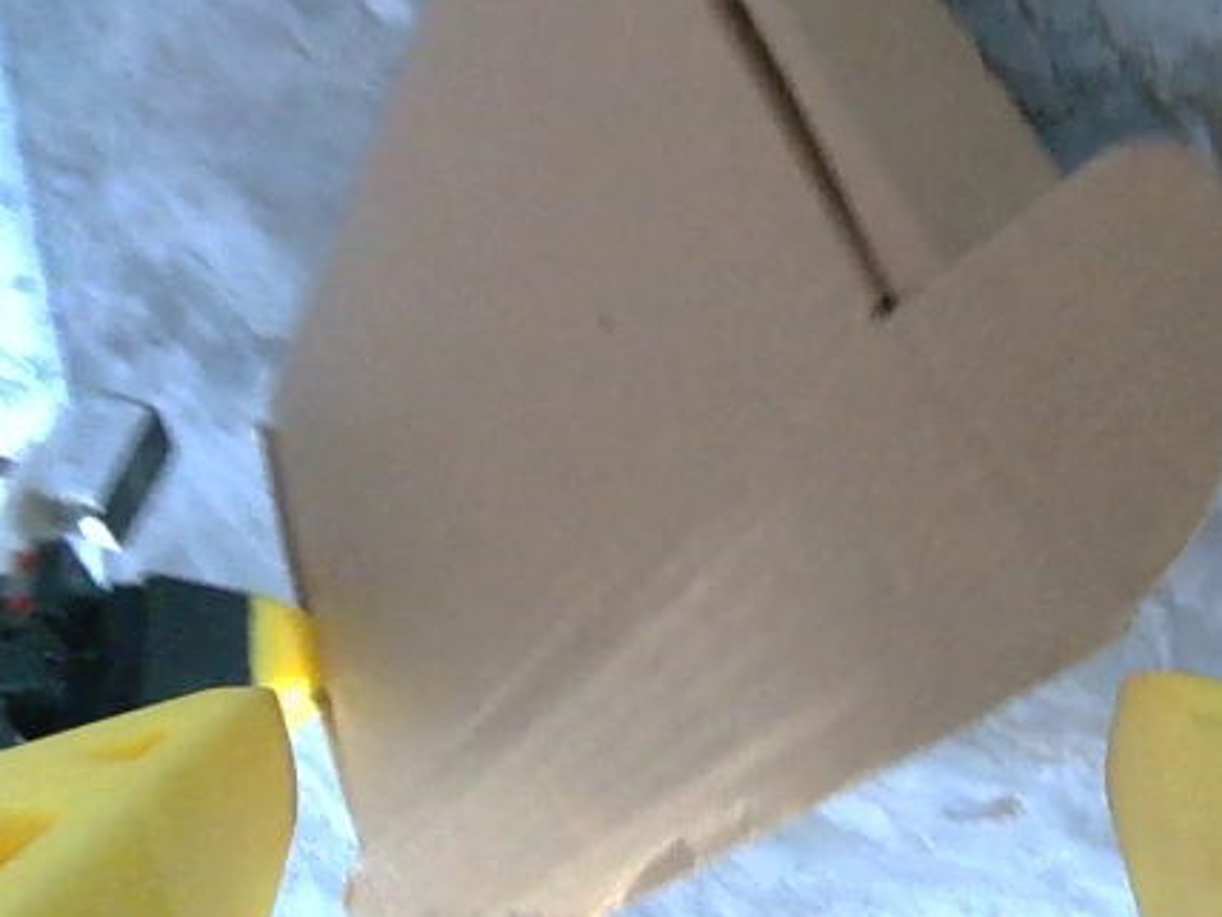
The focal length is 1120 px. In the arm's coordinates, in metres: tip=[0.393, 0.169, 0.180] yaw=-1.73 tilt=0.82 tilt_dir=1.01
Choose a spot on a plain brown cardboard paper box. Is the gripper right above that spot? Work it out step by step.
Plain brown cardboard paper box: at (738, 424)
Where the gripper would land: (1019, 557)
Gap right in the image ≈ -0.054 m
Gap up in the image ≈ 0.006 m
Image right, in the arm's axes = (cos(yaw), sin(yaw)) = (cos(-1.73), sin(-1.73)) = (-0.159, -0.987)
Image up, in the arm's axes = (-sin(yaw), cos(yaw)) = (0.987, -0.159)
Move = gap right · image right + gap up · image up = -0.054 · (-0.159, -0.987) + 0.006 · (0.987, -0.159) = (0.015, 0.052) m
Goal = tip + move = (0.393, 0.169) + (0.015, 0.052) = (0.408, 0.221) m
Distance to move = √(0.015² + 0.052²) = 0.054 m
Lined up (within 0.02 m)? 0.054 ≥ 0.02, so no
